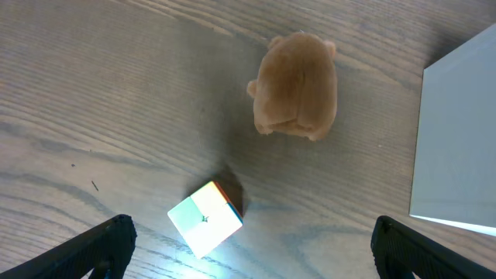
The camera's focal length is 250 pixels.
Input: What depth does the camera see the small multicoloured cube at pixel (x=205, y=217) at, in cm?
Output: Around 22.4cm.
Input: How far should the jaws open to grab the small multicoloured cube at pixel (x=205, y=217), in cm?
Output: I'd estimate 5.1cm.
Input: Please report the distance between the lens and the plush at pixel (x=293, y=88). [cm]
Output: Looks like 22.7cm.
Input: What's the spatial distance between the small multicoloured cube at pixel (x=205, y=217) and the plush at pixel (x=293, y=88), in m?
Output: They're about 0.139m apart.
